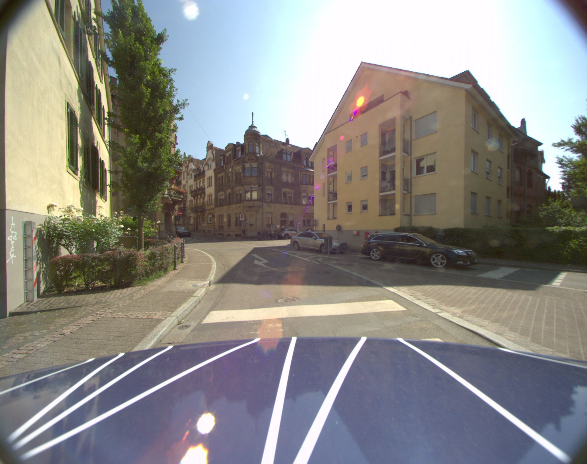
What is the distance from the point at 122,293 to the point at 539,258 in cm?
1599

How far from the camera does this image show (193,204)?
44536 millimetres

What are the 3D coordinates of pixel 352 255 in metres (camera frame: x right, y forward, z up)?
(3.83, 13.54, -1.40)

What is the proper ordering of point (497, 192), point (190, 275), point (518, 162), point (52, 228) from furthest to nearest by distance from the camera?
1. point (518, 162)
2. point (497, 192)
3. point (190, 275)
4. point (52, 228)

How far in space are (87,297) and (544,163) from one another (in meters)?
64.9

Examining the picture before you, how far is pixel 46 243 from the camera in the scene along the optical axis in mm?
4640

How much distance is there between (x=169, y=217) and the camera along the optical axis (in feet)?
80.0

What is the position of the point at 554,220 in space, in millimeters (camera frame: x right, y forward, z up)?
(16887, 13369, 881)

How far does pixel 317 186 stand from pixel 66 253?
70.6 ft

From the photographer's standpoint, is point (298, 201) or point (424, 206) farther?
point (298, 201)

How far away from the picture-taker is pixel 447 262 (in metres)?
8.00

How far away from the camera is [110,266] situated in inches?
188

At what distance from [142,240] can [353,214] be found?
1503 cm

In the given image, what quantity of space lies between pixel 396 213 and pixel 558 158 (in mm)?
13308

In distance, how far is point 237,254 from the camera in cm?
1391

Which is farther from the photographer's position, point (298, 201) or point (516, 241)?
point (298, 201)

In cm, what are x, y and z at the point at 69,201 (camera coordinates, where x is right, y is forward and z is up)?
(-676, 620, 97)

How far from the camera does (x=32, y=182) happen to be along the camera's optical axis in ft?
13.8

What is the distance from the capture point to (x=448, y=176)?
13353 millimetres

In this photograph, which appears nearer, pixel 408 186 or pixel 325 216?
pixel 408 186

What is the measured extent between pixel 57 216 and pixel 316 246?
11.5 m

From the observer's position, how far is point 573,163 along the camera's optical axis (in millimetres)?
14134

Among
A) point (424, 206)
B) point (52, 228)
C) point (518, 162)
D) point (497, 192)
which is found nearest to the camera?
point (52, 228)
